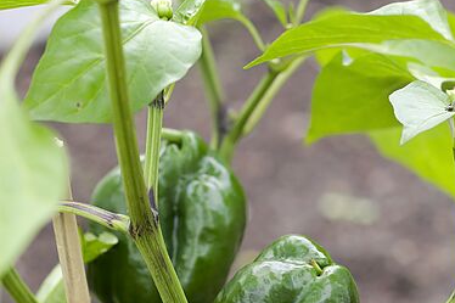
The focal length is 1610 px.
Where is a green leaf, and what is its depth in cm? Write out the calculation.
Pixel: (347, 33)
Edges: (247, 67), (427, 23)
Span in pixels = √((427 - 247)² + (67 - 23)²) = 185 px
Actual span ≈ 7.4 cm
Distance = focal length × actual span / span in pixels = 1610 × 7.4 / 185 = 64.4 cm
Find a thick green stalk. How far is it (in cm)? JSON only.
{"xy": [158, 251], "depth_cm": 64.7}
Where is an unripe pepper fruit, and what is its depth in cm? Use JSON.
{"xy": [183, 228], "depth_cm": 77.8}
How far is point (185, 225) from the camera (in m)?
0.776
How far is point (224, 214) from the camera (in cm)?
77.7
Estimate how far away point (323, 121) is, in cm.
79.7
